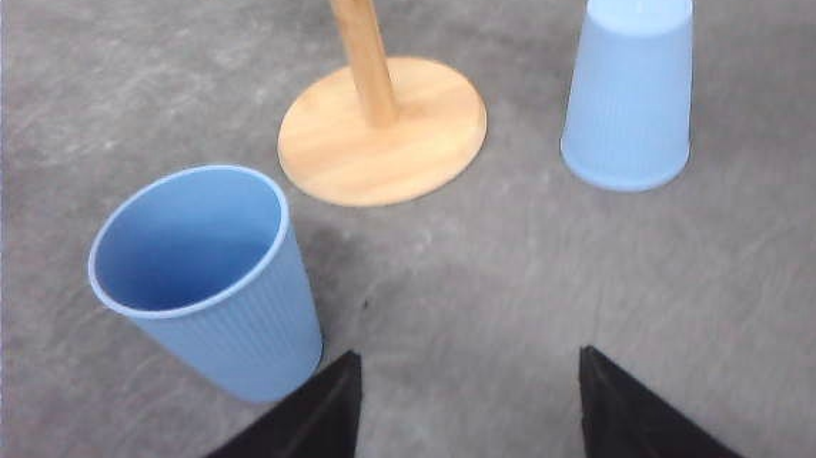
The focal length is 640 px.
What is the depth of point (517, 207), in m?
0.409
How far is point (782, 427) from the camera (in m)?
0.304
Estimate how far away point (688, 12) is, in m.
0.341
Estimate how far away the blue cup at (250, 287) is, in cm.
31.2
